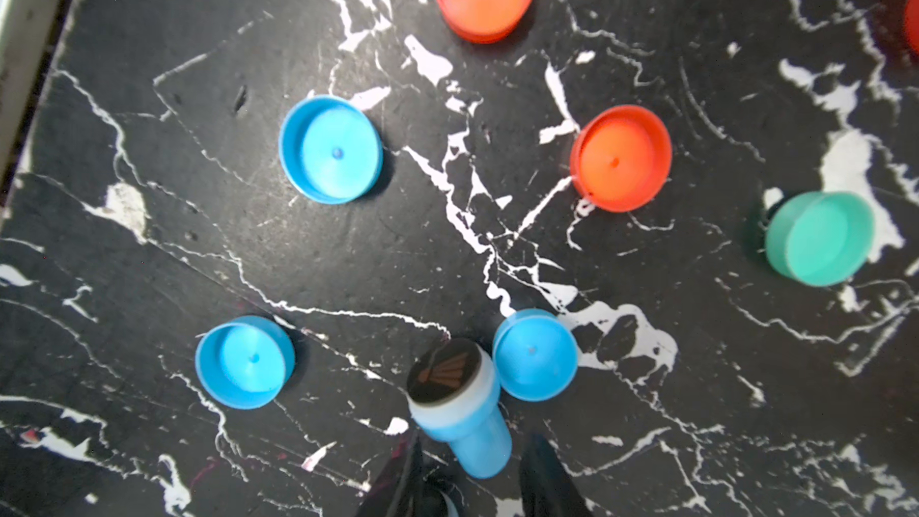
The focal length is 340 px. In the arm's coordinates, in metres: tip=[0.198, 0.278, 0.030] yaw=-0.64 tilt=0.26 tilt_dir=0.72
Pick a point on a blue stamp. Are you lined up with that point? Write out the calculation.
Blue stamp: at (466, 421)
Spot straight below the gripper: (476, 449)
Gap right in the image ≈ -0.004 m
Gap up in the image ≈ 0.013 m
Image right, in the arm's axes = (cos(yaw), sin(yaw)) = (cos(-0.64), sin(-0.64)) = (0.802, -0.597)
Image up, in the arm's axes = (-sin(yaw), cos(yaw)) = (0.597, 0.802)
Move = gap right × image right + gap up × image up = -0.004 × (0.802, -0.597) + 0.013 × (0.597, 0.802) = (0.005, 0.013) m
New position = tip + move = (0.198, 0.278) + (0.005, 0.013) = (0.203, 0.291) m
Length of the move = √(0.005² + 0.013²) = 0.014 m
Lined up (within 0.02 m)? 0.014 < 0.02, so yes
